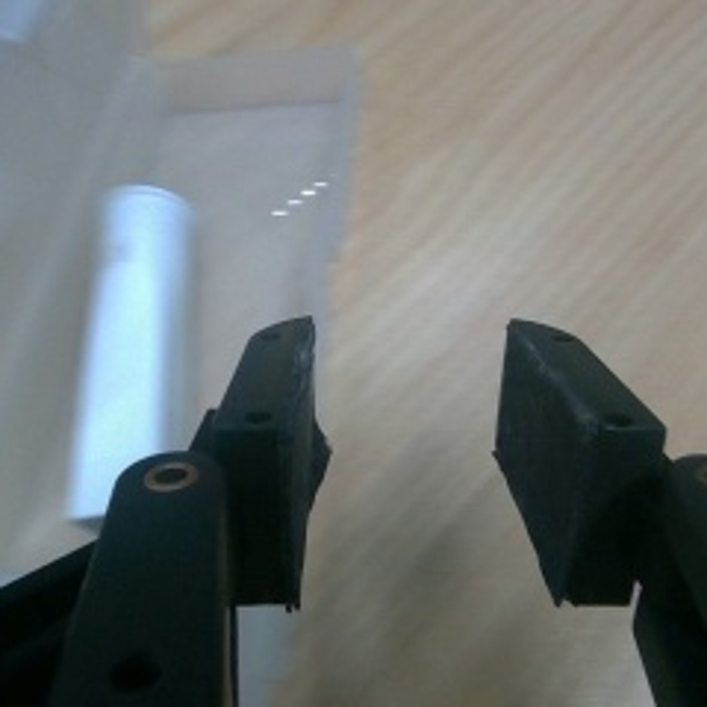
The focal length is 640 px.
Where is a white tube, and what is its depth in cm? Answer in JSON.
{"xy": [134, 340], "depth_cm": 16.2}
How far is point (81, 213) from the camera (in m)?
0.206
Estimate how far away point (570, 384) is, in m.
0.083
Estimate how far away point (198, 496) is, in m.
0.069
